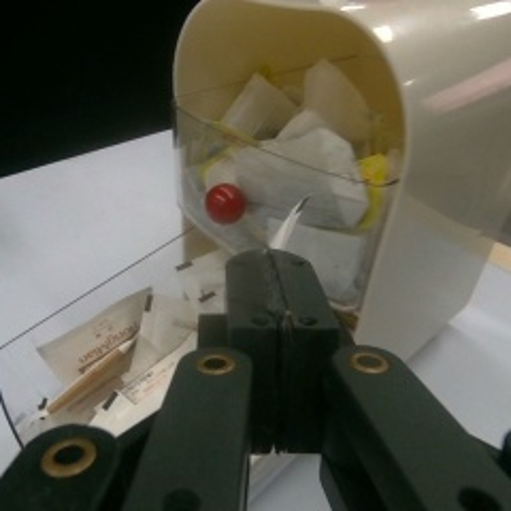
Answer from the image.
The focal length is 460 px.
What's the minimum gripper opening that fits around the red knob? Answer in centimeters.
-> 1.7 cm
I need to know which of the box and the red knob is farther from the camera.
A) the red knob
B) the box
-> A) the red knob
